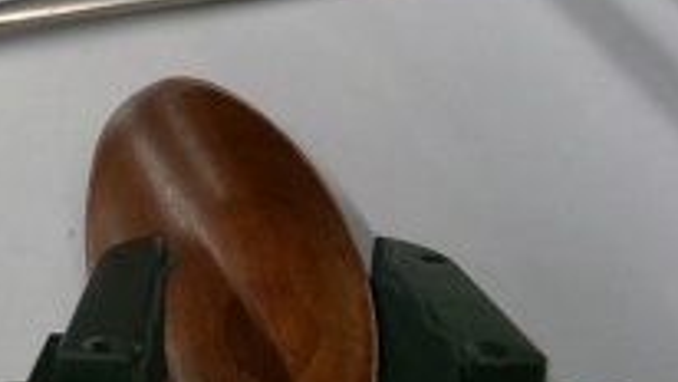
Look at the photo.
In camera coordinates, the brown wooden spoon at [241, 225] has a depth of 91 millimeters.
Point [18, 186] sits 124 millimeters from the camera.
The scene depth at point [212, 51] is 139 millimeters.
Of point [97, 357] and point [225, 24], the shallower in depth is point [97, 357].
The distance from the camera to point [189, 195] comes out to 93 millimeters.
Point [218, 139] lies at roughly 97 millimeters from the camera.
In this image, the depth of point [409, 334] is roughly 82 millimeters.
